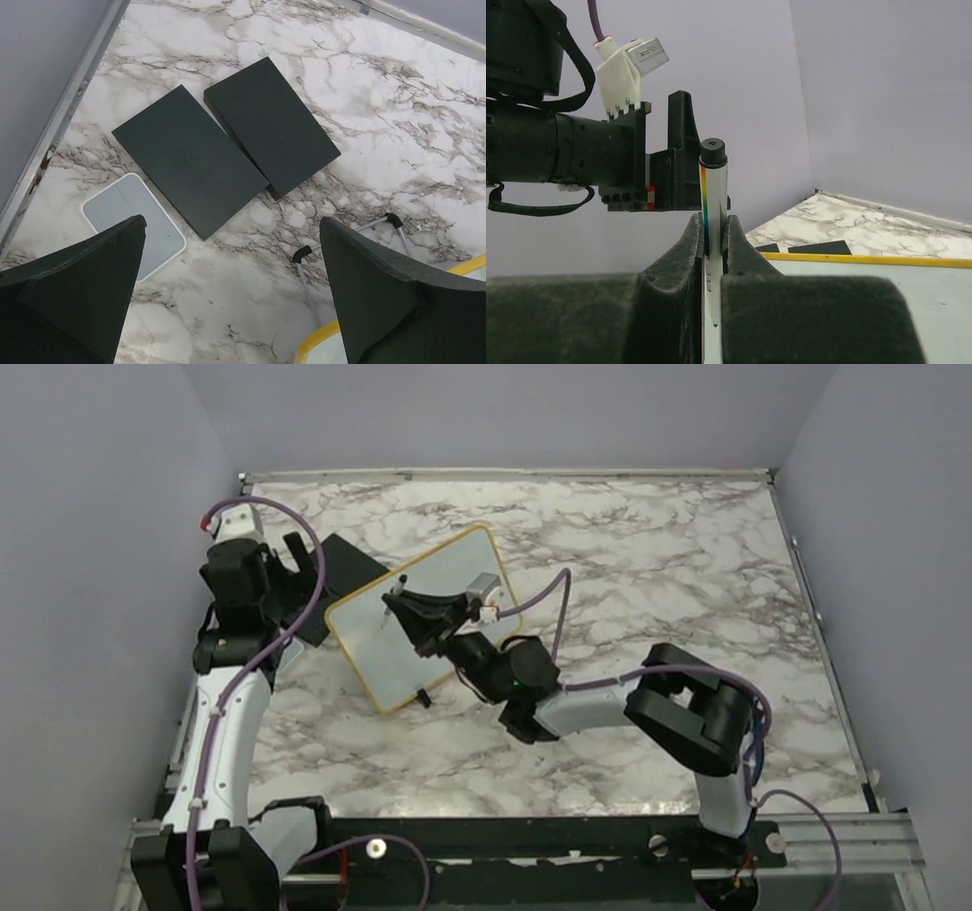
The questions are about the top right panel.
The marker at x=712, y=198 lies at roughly twelve centimetres from the camera.
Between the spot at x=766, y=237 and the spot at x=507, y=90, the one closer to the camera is the spot at x=507, y=90.
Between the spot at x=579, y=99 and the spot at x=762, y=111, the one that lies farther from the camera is the spot at x=762, y=111.
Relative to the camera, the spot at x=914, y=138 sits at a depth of fifty-five centimetres.
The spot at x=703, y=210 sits twelve centimetres from the camera.
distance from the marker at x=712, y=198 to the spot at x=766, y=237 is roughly fifty-one centimetres
